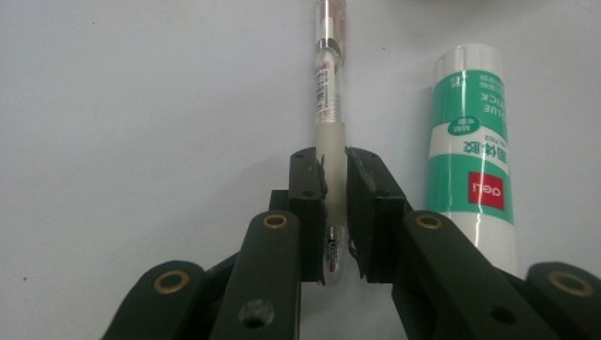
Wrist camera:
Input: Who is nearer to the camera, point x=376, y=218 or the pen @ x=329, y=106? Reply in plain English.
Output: Comparing point x=376, y=218 and the pen @ x=329, y=106, the smaller distance from the camera belongs to point x=376, y=218.
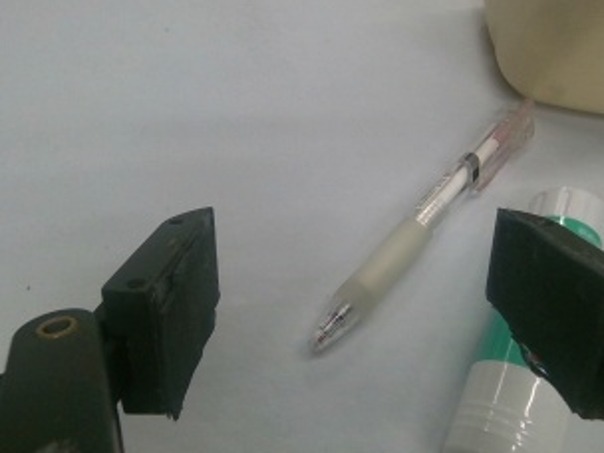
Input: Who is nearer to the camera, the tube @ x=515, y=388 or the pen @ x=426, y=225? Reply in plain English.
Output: Comparing the tube @ x=515, y=388 and the pen @ x=426, y=225, the smaller distance from the camera belongs to the tube.
